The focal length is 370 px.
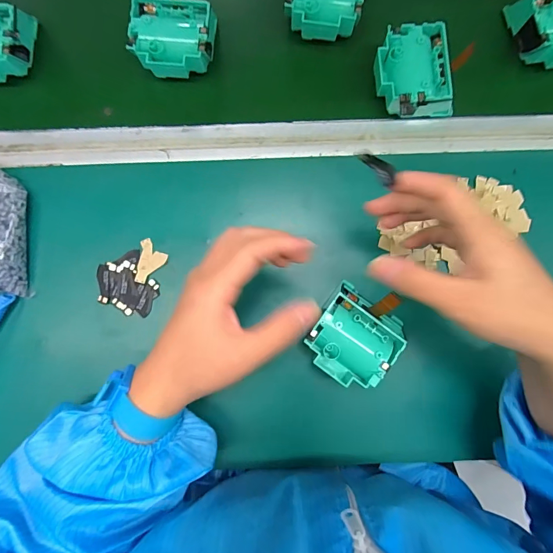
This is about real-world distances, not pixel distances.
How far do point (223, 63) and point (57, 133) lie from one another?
19.0cm

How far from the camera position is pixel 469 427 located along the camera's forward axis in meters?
0.37

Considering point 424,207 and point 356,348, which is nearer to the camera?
point 424,207

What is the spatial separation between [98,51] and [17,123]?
11.5 cm

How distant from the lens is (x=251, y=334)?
0.24 metres

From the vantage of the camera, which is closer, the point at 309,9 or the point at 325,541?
the point at 325,541

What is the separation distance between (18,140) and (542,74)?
1.783 feet

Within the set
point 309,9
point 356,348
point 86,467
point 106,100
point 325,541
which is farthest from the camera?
point 106,100

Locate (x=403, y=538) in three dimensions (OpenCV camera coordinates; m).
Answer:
(0.077, 0.159, 0.223)

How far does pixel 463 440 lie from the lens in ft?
1.21

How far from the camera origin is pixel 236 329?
239mm

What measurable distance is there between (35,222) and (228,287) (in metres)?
0.26

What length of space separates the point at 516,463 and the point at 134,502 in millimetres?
281

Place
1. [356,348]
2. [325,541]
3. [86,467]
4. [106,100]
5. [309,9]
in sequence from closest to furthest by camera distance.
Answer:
[325,541] < [86,467] < [356,348] < [309,9] < [106,100]

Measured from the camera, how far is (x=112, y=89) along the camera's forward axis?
1.297 feet

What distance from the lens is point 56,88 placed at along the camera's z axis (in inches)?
15.55

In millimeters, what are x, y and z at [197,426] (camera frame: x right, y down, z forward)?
(-65, 124, 306)

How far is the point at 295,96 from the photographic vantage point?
0.40 m

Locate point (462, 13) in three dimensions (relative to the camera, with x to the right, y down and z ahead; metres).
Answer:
(0.205, -0.291, 0.408)

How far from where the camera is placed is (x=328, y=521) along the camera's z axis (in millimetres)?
239

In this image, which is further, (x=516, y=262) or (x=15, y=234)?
(x=15, y=234)

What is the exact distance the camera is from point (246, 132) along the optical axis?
0.38 m

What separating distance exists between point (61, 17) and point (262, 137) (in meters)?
0.26
